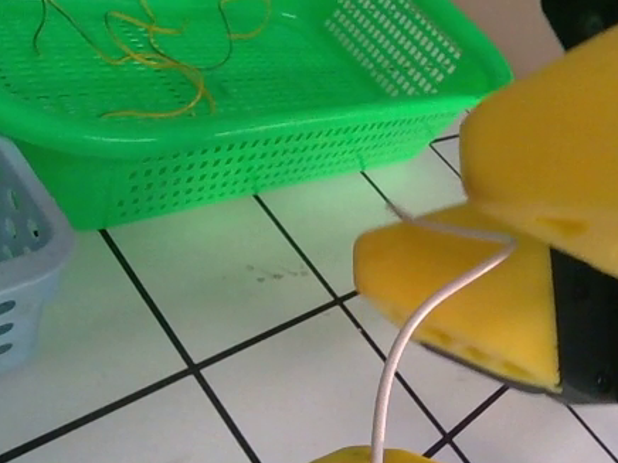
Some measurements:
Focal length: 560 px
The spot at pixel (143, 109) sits 37 cm from the camera.
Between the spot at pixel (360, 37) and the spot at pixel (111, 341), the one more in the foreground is the spot at pixel (111, 341).
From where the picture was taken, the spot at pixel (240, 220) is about 35 cm away.
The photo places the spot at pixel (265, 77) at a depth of 45 cm.
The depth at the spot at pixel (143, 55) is 41 cm.
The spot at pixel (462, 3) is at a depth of 73 cm.
